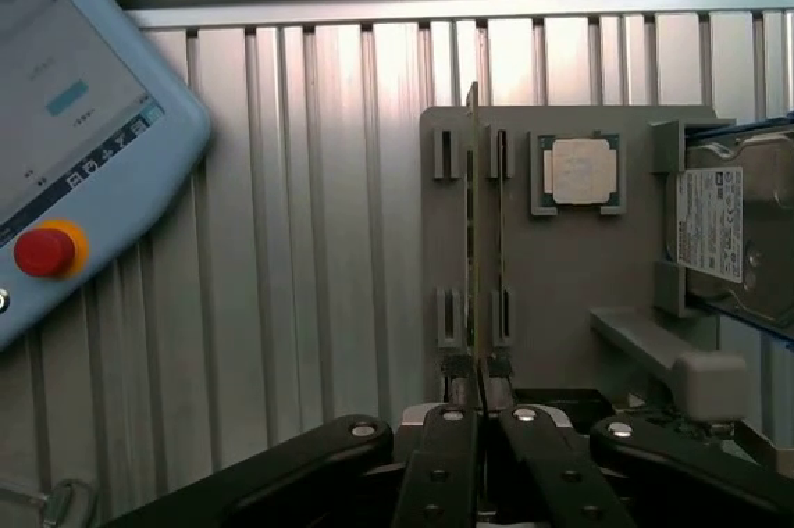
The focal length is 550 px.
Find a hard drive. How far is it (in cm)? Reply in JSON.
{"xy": [761, 236], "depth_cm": 26.9}
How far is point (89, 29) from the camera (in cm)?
33.9
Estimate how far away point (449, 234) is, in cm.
37.6
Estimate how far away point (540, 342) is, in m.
0.378
